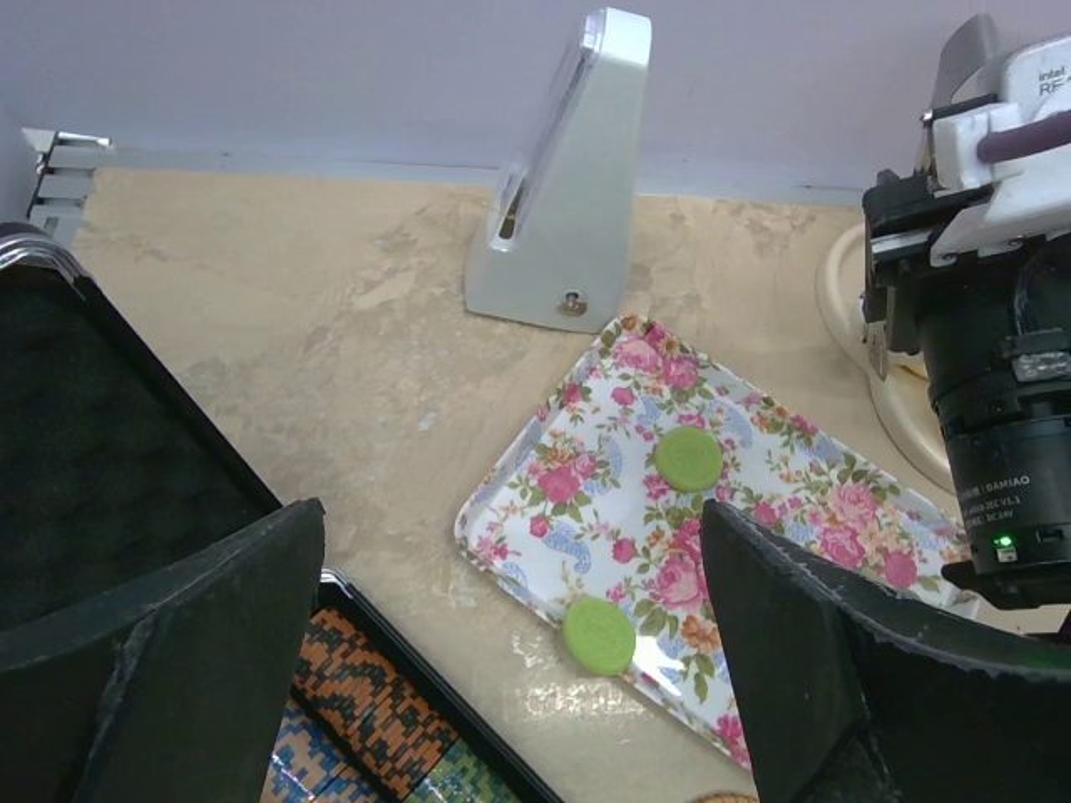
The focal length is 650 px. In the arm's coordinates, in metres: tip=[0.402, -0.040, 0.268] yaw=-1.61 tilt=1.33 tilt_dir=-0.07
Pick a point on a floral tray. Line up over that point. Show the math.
Floral tray: at (574, 517)
Spot straight below the gripper: (476, 654)
Error right in the image ≈ 0.058 m
Error up in the image ≈ 0.081 m
Image right, in the arm's axes = (cos(yaw), sin(yaw)) = (cos(-1.61), sin(-1.61)) = (-0.039, -0.999)
Image up, in the arm's axes = (-sin(yaw), cos(yaw)) = (0.999, -0.039)
Move = error right × image right + error up × image up = 0.058 × (-0.039, -0.999) + 0.081 × (0.999, -0.039) = (0.079, -0.061) m
Goal = tip + move = (0.402, -0.040) + (0.079, -0.061) = (0.481, -0.101) m
Distance to move = √(0.079² + (-0.061)²) = 0.100 m
Already lined up (within 0.02 m)? 0.100 ≥ 0.02, so no
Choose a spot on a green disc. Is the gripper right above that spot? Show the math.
Green disc: at (599, 636)
Spot straight below the gripper: (476, 654)
Error right in the image ≈ 0.068 m
Error up in the image ≈ 0.008 m
Image right, in the arm's axes = (cos(yaw), sin(yaw)) = (cos(-1.61), sin(-1.61)) = (-0.039, -0.999)
Image up, in the arm's axes = (-sin(yaw), cos(yaw)) = (0.999, -0.039)
Move = error right × image right + error up × image up = 0.068 × (-0.039, -0.999) + 0.008 × (0.999, -0.039) = (0.005, -0.068) m
Goal = tip + move = (0.402, -0.040) + (0.005, -0.068) = (0.407, -0.108) m
Distance to move = √(0.005² + (-0.068)²) = 0.068 m
Lined up (within 0.02 m)? 0.068 ≥ 0.02, so no
